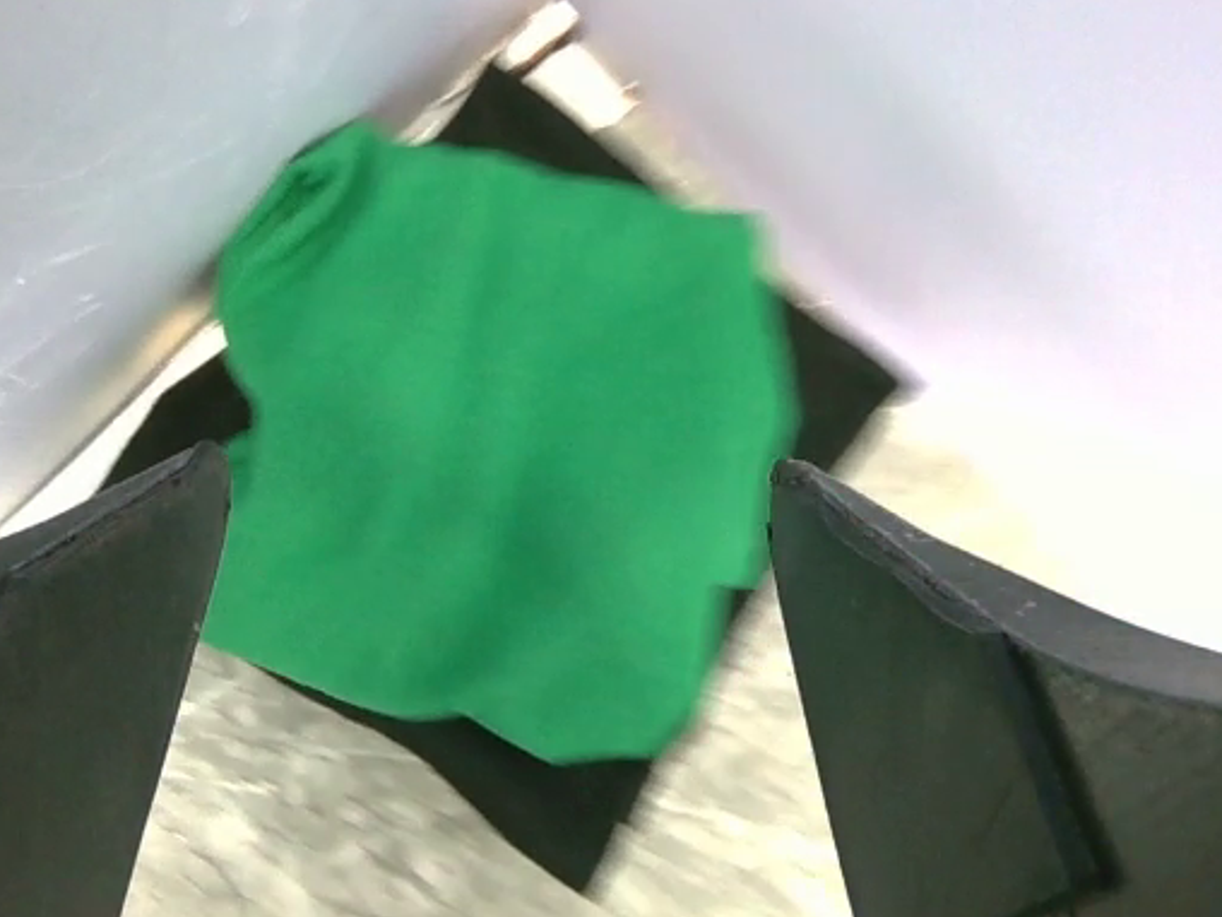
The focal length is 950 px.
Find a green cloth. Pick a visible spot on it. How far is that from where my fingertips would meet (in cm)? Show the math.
Where the fingertips would meet: at (495, 477), depth ~ 14.9 cm
Green cloth: at (513, 371), depth ~ 32.0 cm
Forward = object depth - fingertip depth = 32.0 - 14.9 = 17.1 cm
Right of the fingertips ~ -0.1 cm
Down from the fingertips ~ -1.5 cm
Total distance = sqrt(forward**2 + right**2 + down**2) = sqrt(17.1**2 + (-0.1)**2 + (-1.5)**2) = 17.2 cm
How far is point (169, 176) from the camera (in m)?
0.21
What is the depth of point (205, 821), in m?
0.32
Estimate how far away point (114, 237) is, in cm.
21.2
